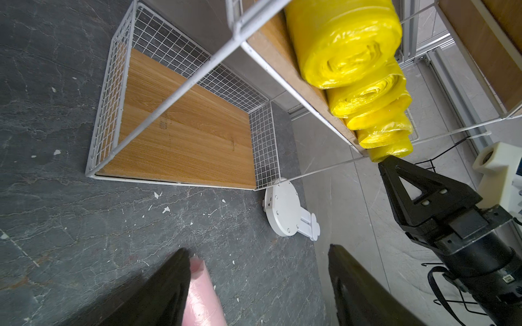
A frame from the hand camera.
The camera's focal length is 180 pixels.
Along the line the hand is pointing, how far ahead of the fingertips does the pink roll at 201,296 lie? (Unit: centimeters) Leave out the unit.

6.9

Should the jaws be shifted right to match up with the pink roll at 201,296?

No.

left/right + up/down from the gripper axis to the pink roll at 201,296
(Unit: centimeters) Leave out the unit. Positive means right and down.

[-7.4, 16.6]

